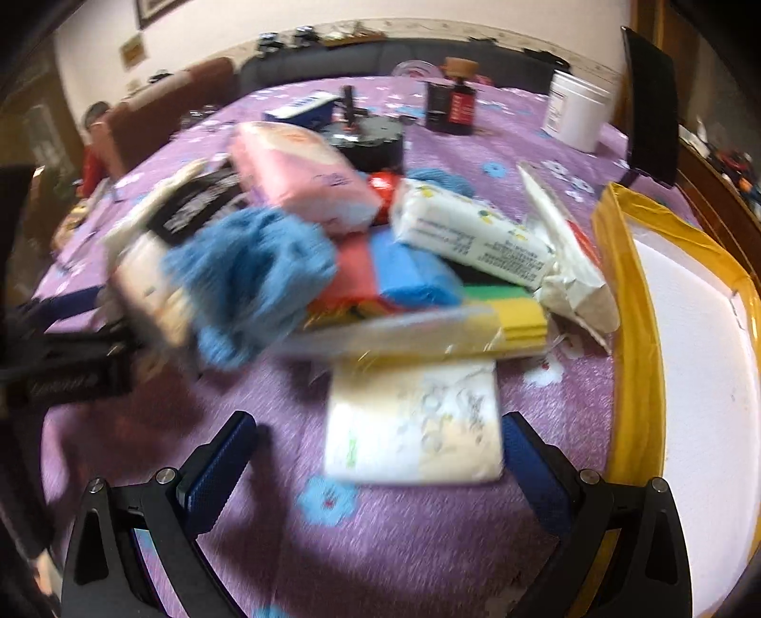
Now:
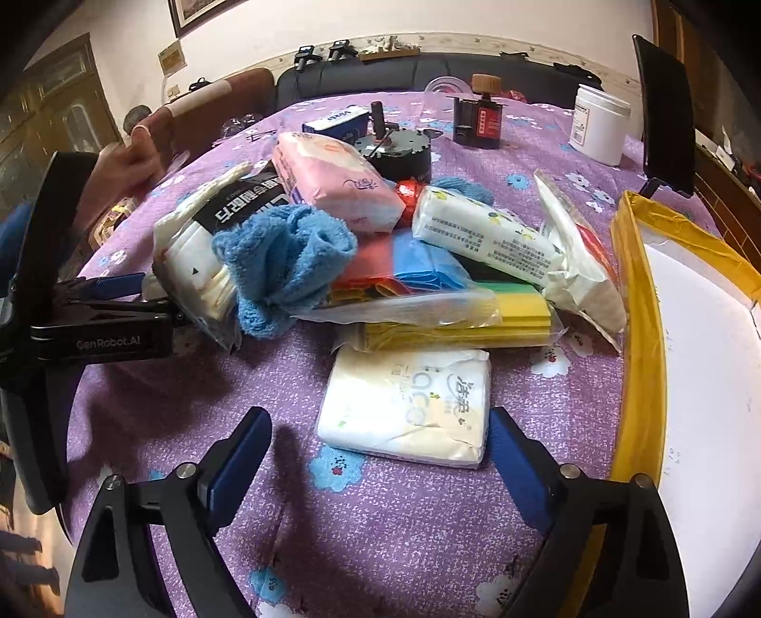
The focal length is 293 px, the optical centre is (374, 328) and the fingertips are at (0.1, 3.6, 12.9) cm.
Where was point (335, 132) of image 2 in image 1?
[299, 120]
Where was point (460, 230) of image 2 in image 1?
[448, 232]
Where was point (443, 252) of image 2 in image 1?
[430, 257]
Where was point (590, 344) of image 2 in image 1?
[580, 345]
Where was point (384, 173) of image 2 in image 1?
[355, 164]
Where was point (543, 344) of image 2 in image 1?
[538, 352]
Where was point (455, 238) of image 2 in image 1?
[442, 240]
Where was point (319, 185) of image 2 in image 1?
[286, 183]
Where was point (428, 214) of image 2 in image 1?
[413, 215]
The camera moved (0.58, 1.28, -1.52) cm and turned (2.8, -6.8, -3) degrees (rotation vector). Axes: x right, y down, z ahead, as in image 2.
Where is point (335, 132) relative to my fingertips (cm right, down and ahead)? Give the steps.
Match in image 1: (299, 120)
Lens distortion: too large to triangulate
Depth by eye: about 18.5 cm
Right of the camera: about -3.0 cm
Down from the camera: about -14.9 cm
From the fingertips = (right, down, depth) - fingertips = (-3.0, -14.9, 18.5) - (0.1, 3.6, 12.9) = (-3.1, -18.5, 5.6) cm
Is that point where the fingertips would close? no
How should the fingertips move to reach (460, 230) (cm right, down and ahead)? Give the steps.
Match in image 1: (448, 232)
Lens distortion: too large to triangulate
Depth by eye: about 12.2 cm
Right of the camera: about 3.8 cm
Down from the camera: about -4.4 cm
From the fingertips = (right, down, depth) - fingertips = (3.8, -4.4, 12.2) - (0.1, 3.6, 12.9) = (3.7, -8.0, -0.7) cm
Is that point where the fingertips would close? no
